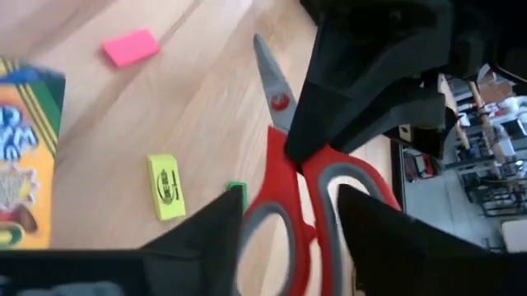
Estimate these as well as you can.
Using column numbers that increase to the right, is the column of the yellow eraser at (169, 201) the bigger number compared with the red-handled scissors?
No
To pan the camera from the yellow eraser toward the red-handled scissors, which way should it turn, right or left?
Right
